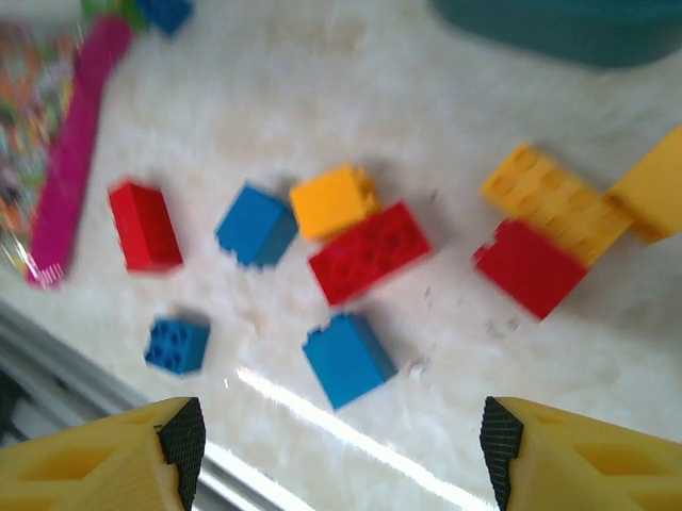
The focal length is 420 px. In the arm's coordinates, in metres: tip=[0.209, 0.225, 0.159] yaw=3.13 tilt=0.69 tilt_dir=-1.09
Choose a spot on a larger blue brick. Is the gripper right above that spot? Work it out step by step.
Larger blue brick: at (348, 359)
Going straight down, the gripper lands at: (439, 361)
Error right in the picture ~ -0.040 m
Error up in the picture ~ 0.003 m
Picture right, in the arm's axes = (cos(yaw), sin(yaw)) = (cos(3.13), sin(3.13)) = (-1.000, 0.012)
Picture up, in the arm's axes = (-sin(yaw), cos(yaw)) = (-0.012, -1.000)
Move = error right * picture right + error up * picture up = -0.040 * (-1.000, 0.012) + 0.003 * (-0.012, -1.000) = (0.040, -0.003) m
New position = tip + move = (0.209, 0.225) + (0.040, -0.003) = (0.249, 0.222) m
Length of the move = sqrt(0.040**2 + (-0.003)**2) = 0.040 m
Lined up (within 0.02 m)? 0.040 >= 0.02, so no
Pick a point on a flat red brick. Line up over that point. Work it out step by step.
Flat red brick: at (370, 252)
Going straight down, the gripper lands at: (439, 361)
Error right in the picture ~ -0.031 m
Error up in the picture ~ 0.059 m
Picture right, in the arm's axes = (cos(yaw), sin(yaw)) = (cos(3.13), sin(3.13)) = (-1.000, 0.012)
Picture up, in the arm's axes = (-sin(yaw), cos(yaw)) = (-0.012, -1.000)
Move = error right * picture right + error up * picture up = -0.031 * (-1.000, 0.012) + 0.059 * (-0.012, -1.000) = (0.030, -0.059) m
New position = tip + move = (0.209, 0.225) + (0.030, -0.059) = (0.239, 0.166) m
Length of the move = sqrt(0.030**2 + (-0.059)**2) = 0.066 m
Lined up already (within 0.02 m)? 0.066 >= 0.02, so no
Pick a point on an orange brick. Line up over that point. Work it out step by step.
Orange brick: at (333, 198)
Going straight down, the gripper lands at: (439, 361)
Error right in the picture ~ -0.048 m
Error up in the picture ~ 0.087 m
Picture right, in the arm's axes = (cos(yaw), sin(yaw)) = (cos(3.13), sin(3.13)) = (-1.000, 0.012)
Picture up, in the arm's axes = (-sin(yaw), cos(yaw)) = (-0.012, -1.000)
Move = error right * picture right + error up * picture up = -0.048 * (-1.000, 0.012) + 0.087 * (-0.012, -1.000) = (0.047, -0.088) m
New position = tip + move = (0.209, 0.225) + (0.047, -0.088) = (0.256, 0.137) m
Length of the move = sqrt(0.047**2 + (-0.088)**2) = 0.100 m
Lined up already (within 0.02 m)? 0.100 >= 0.02, so no
